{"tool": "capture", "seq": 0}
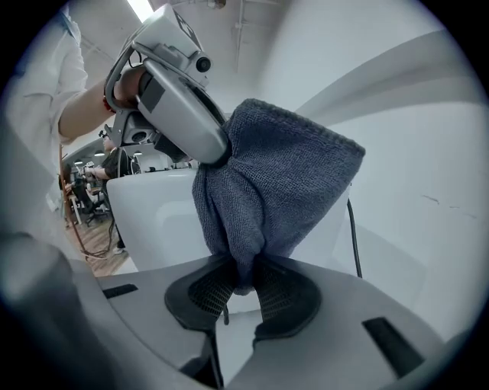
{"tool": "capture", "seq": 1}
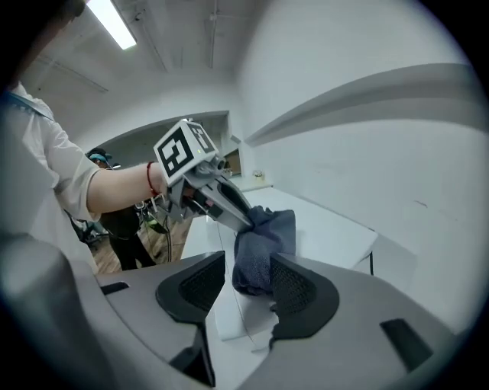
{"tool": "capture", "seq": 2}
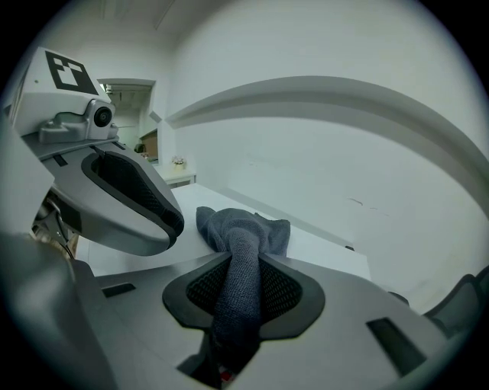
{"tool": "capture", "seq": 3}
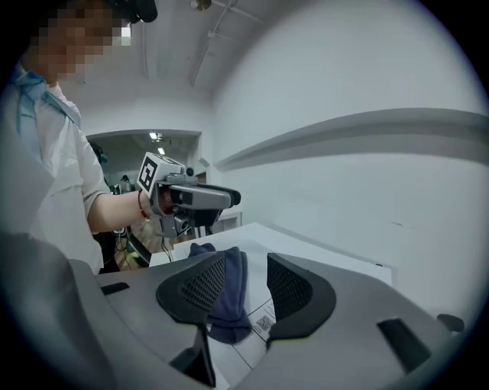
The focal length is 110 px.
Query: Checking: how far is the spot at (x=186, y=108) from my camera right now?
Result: 168.9 cm
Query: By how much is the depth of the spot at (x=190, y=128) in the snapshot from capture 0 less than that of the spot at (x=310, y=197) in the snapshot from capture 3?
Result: 66.8 cm
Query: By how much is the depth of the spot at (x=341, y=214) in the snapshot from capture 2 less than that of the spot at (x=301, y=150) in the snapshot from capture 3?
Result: 25.2 cm
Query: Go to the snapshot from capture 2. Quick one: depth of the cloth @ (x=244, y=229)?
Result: 12.0 cm
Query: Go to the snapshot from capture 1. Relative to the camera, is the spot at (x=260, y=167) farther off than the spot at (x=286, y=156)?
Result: yes
